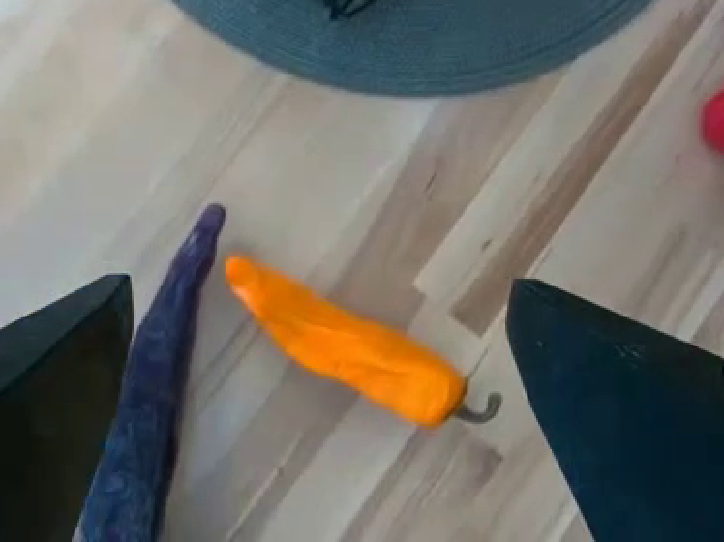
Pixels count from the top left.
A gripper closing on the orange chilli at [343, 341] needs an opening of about 3cm.
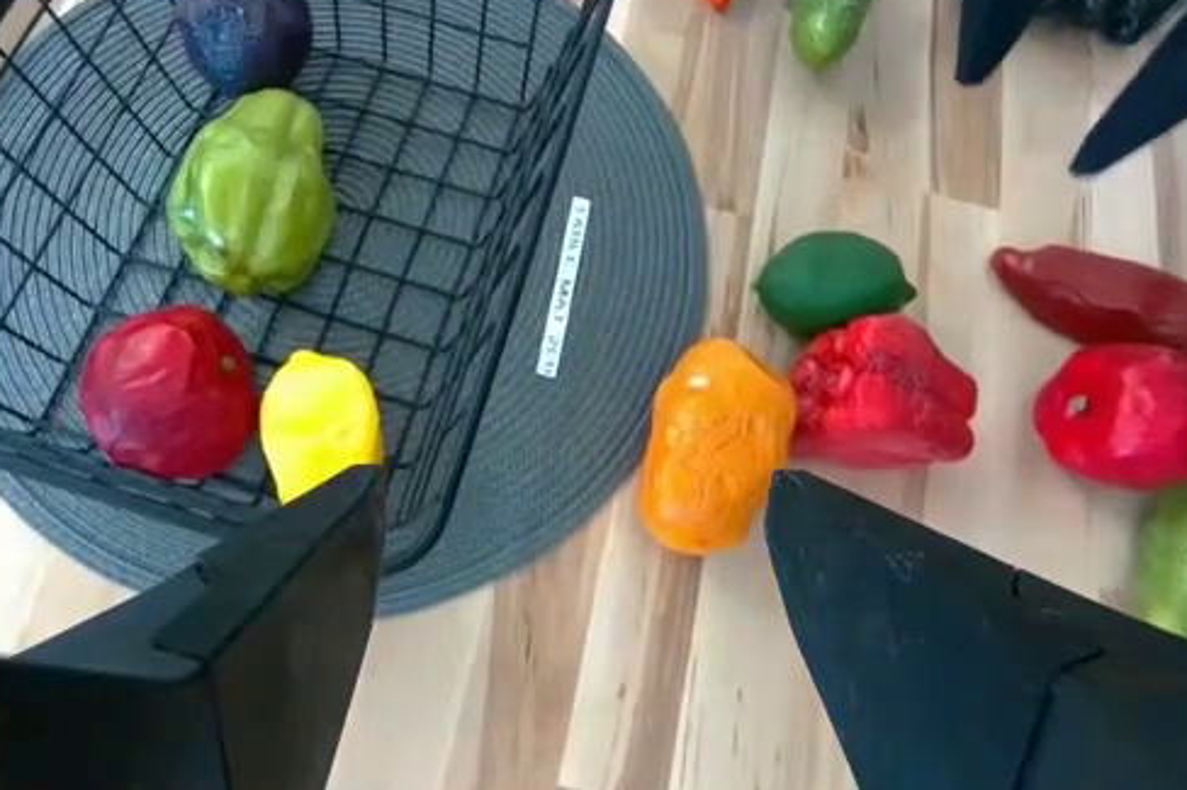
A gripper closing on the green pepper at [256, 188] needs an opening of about 6cm.
